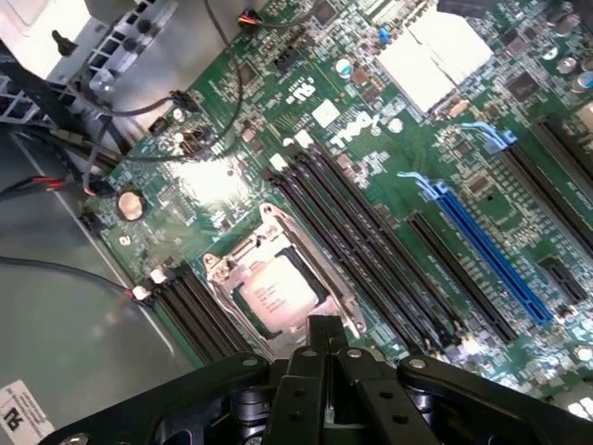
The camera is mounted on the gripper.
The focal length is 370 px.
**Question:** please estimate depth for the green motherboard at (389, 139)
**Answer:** I'd estimate 21.2 centimeters.

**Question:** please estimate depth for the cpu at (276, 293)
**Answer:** I'd estimate 23.6 centimeters.

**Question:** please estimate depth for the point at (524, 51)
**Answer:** I'd estimate 18.9 centimeters.

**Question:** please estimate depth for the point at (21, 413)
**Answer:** I'd estimate 16.9 centimeters.

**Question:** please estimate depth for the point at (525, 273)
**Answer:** I'd estimate 20.3 centimeters.

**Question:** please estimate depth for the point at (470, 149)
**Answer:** I'd estimate 20.2 centimeters.

